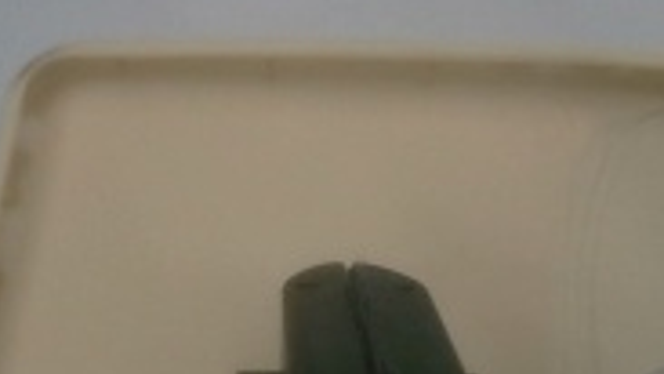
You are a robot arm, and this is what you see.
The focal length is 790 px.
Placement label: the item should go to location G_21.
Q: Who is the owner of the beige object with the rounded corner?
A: The photo cannot tell.
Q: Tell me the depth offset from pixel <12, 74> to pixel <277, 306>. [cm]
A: approx. -2.7 centimetres
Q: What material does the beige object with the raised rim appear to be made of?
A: It appears to be made of smooth plastic, although the blur makes this uncertain.
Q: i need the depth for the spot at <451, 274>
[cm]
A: approx. 14.4 centimetres
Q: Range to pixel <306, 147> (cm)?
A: approx. 15.7 centimetres
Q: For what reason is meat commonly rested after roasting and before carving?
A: Resting allows the meat to retain more of its juices when it is carved.
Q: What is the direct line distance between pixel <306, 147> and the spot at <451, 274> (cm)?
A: approx. 3.8 centimetres
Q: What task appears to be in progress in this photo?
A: A gripper appears to be positioned over a beige, tray-like surface, but the exact task is not clear.
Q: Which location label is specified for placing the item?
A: G_21
